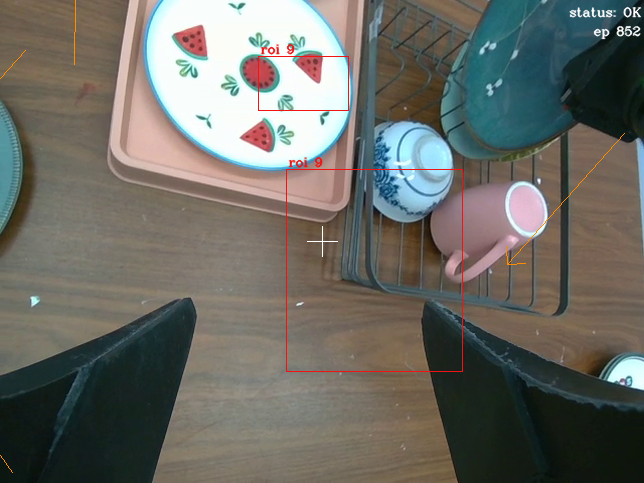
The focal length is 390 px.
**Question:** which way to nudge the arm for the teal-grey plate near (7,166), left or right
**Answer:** Left, no doubt.

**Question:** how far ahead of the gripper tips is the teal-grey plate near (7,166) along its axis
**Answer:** 17.3 centimeters forward.

